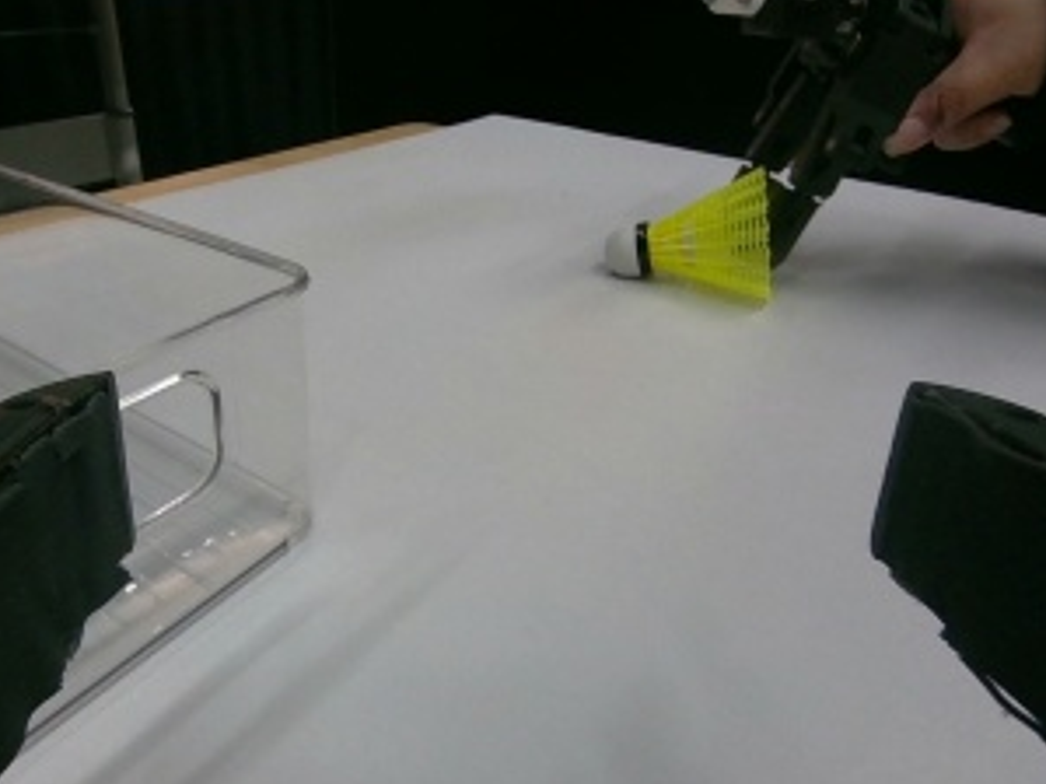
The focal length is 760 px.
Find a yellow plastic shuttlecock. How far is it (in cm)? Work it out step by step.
Location: (704, 246)
Opposite edges: (605, 241), (766, 234)
Size in the image = sqrt((766 - 605)**2 + (241 - 234)**2) = 161 px
True size ~ 7.6 cm
Distance = focal length * true size / size in the image = 760 * 7.6 / 161 = 35.9 cm
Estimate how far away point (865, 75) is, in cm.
32.5
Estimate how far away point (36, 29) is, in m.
1.552
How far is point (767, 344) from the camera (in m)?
0.336
